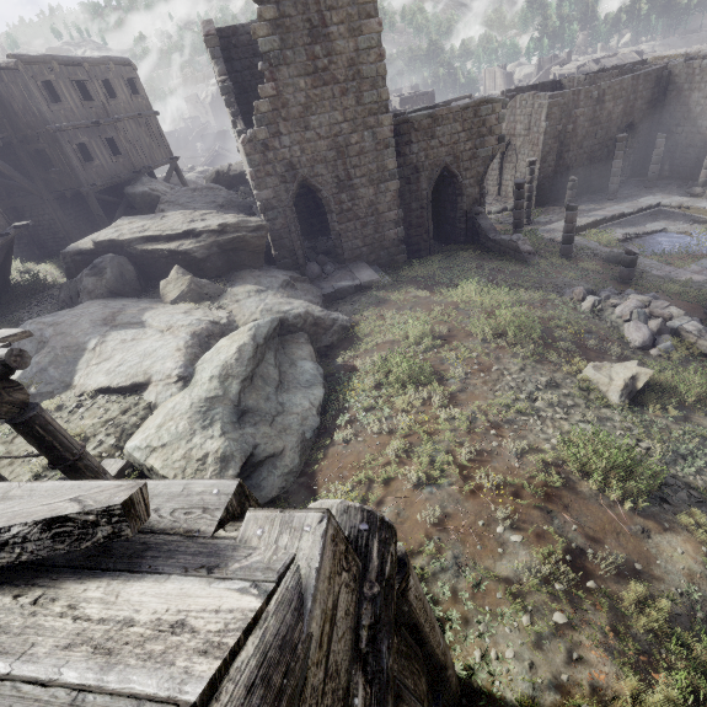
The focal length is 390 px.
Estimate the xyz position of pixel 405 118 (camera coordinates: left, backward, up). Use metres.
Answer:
(-2.23, -17.05, 10.08)

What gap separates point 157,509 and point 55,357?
1137cm

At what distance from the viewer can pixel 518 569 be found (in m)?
5.48

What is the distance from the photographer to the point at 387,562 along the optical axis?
194 cm

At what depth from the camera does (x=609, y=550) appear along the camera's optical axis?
563 centimetres

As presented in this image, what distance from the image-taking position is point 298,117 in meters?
15.0

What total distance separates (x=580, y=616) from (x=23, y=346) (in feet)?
48.2

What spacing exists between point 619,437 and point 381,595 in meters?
8.25

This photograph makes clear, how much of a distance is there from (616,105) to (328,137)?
2400 centimetres

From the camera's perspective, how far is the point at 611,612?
5033 mm

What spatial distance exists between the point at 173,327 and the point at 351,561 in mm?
10574

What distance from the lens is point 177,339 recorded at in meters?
10.2

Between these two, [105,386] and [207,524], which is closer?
[207,524]

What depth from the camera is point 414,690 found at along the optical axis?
2365mm

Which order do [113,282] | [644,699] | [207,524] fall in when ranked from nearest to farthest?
[207,524], [644,699], [113,282]

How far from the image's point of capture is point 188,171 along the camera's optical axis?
4879 centimetres

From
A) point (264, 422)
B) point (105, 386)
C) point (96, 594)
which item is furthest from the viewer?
point (105, 386)

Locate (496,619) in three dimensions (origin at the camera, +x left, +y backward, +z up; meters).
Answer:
(-1.82, -4.96, -3.40)

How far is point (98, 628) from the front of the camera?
1162mm

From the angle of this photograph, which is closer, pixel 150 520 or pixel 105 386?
pixel 150 520

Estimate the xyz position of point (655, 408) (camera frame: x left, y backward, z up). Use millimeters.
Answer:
(-6956, -8951, -1282)

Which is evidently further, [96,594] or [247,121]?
[247,121]

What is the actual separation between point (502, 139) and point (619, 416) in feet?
50.2
